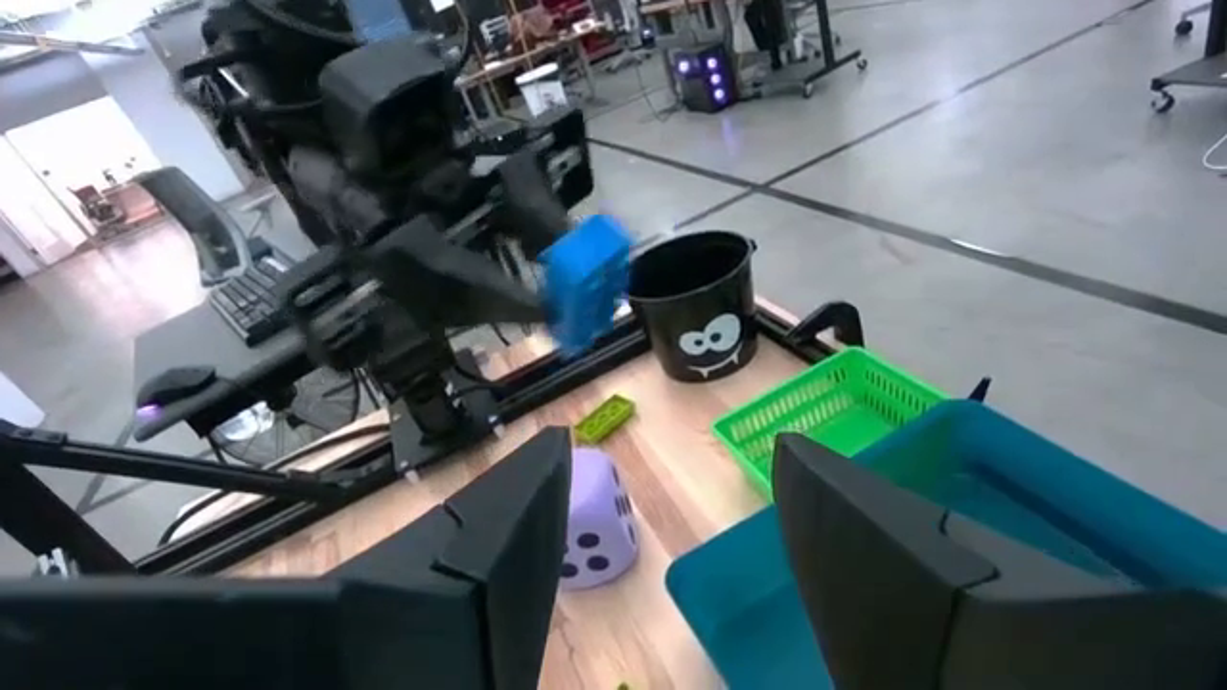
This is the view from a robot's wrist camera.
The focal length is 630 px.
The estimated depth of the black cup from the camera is 644 mm.
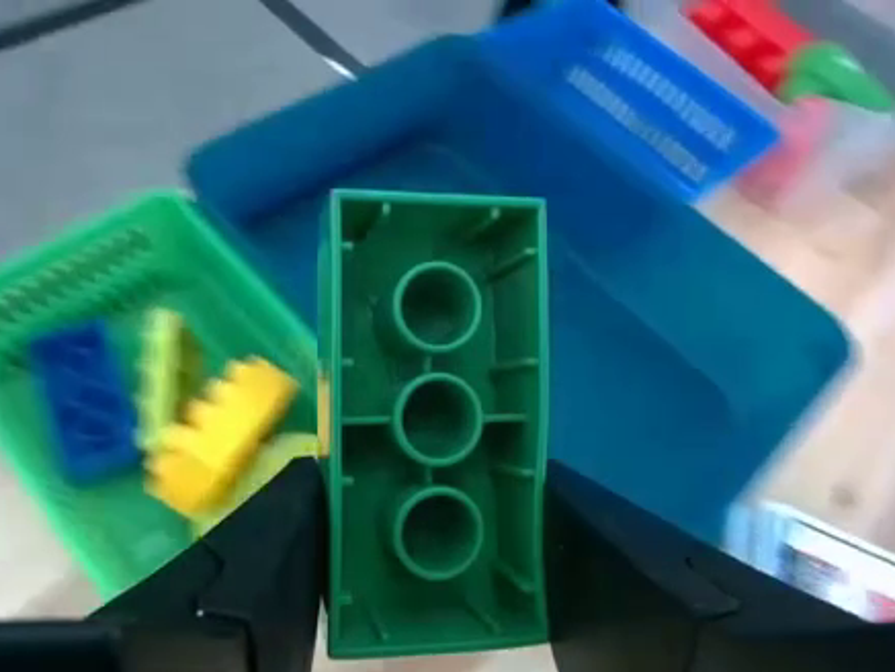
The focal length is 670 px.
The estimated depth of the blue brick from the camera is 275 mm.
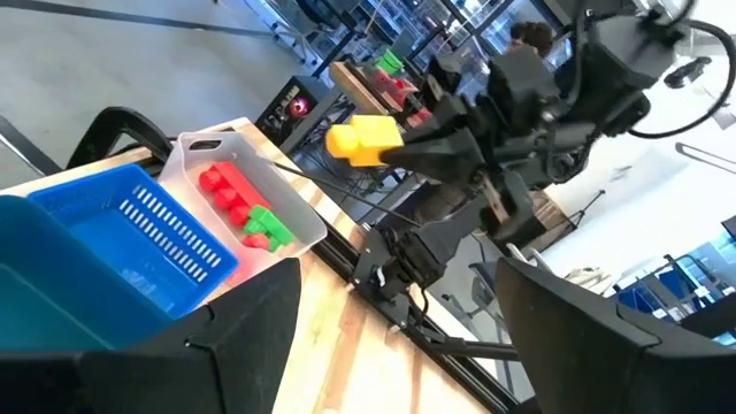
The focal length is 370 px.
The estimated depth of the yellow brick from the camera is 310 mm.
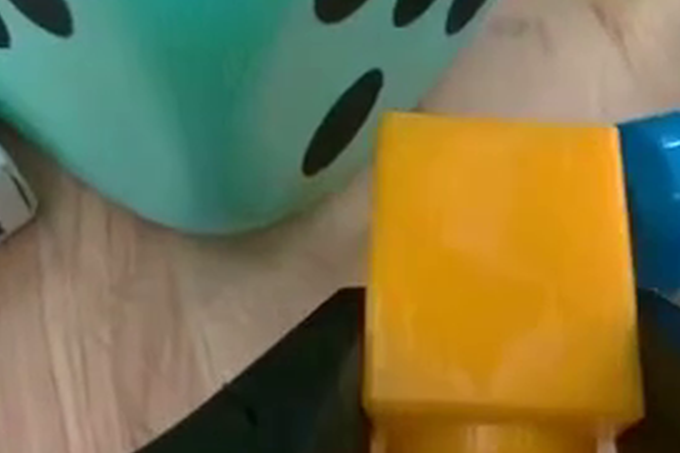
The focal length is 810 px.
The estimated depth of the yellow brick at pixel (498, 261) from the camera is 92 mm.
